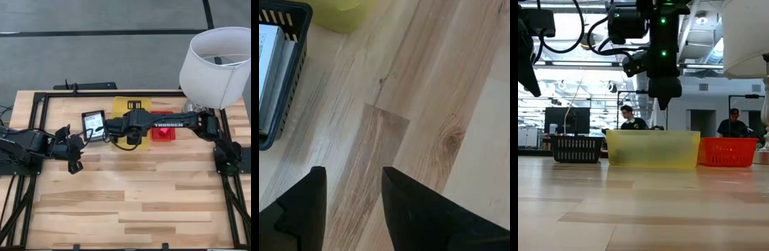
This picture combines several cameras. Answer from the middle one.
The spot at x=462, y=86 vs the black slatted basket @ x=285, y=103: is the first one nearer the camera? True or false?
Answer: False
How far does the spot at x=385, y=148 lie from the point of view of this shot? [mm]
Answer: 234 mm
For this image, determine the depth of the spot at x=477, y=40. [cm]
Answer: 26.0 cm
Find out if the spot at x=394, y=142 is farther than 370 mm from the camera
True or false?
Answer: False
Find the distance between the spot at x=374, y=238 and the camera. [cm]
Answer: 21.7 cm
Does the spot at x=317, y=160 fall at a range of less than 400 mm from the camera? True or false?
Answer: True
